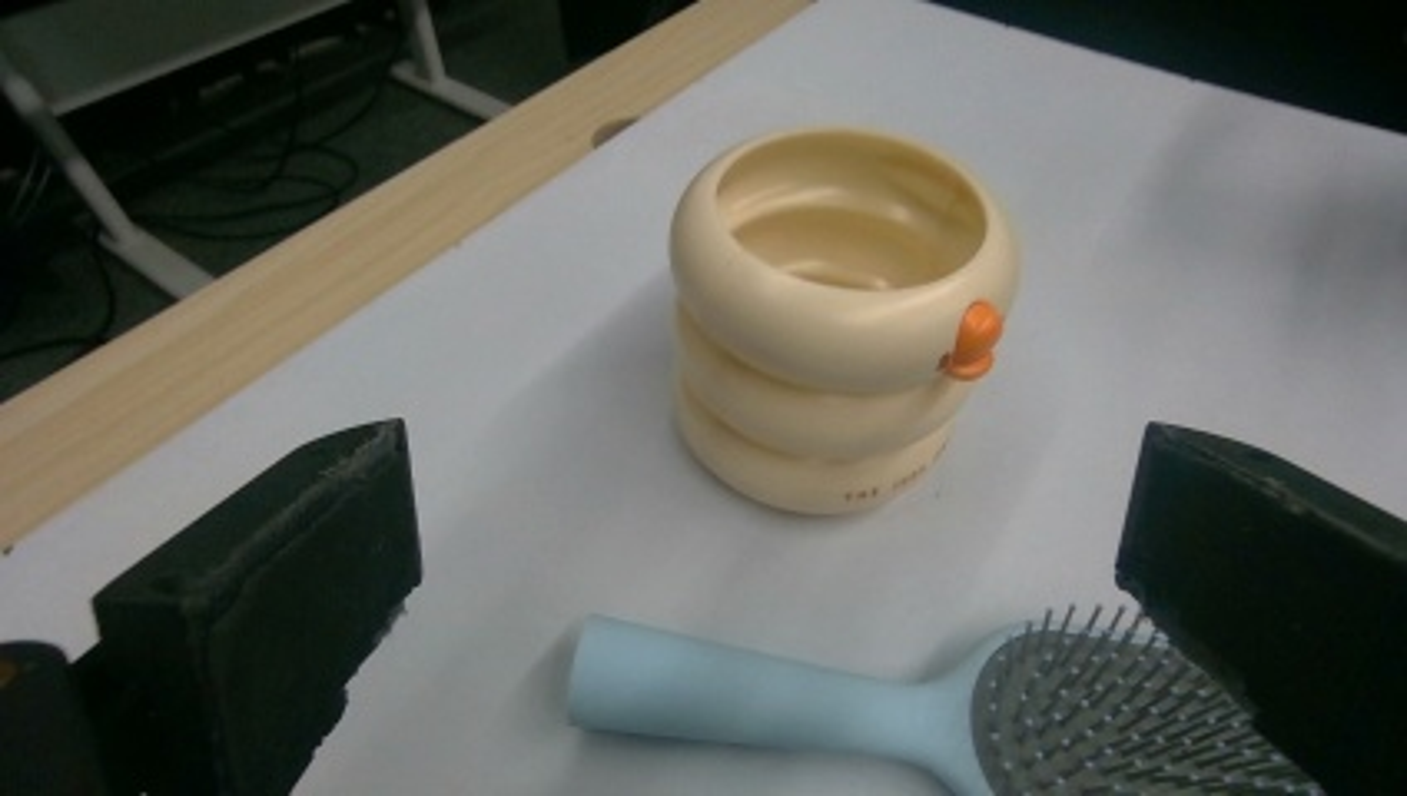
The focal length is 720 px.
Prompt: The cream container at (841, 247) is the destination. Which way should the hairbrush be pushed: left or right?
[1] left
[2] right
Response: 1

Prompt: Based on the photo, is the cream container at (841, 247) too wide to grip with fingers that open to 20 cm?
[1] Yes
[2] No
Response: 2

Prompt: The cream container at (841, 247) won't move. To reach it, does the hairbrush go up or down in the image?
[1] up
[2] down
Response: 1

